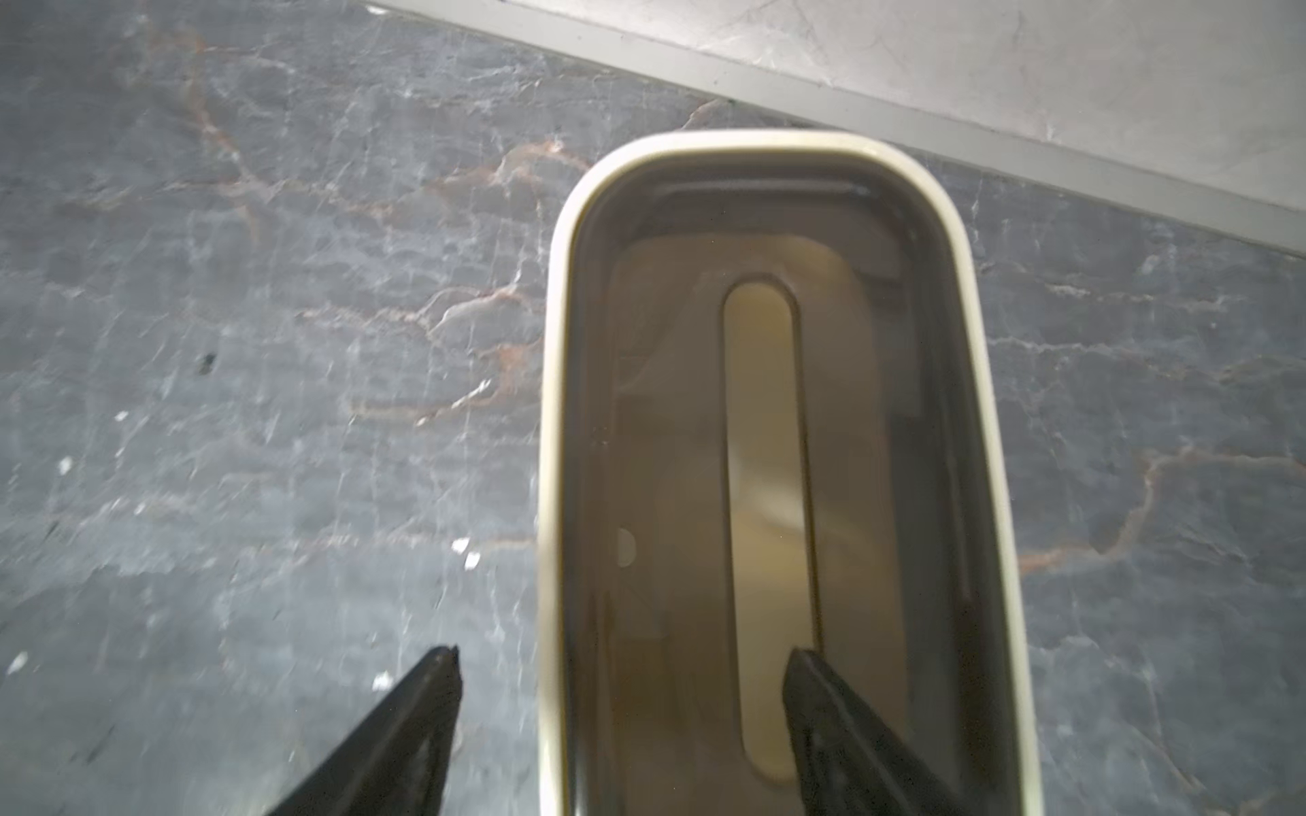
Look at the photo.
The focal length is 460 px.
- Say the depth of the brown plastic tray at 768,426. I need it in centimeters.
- I'd say 12.4 cm.
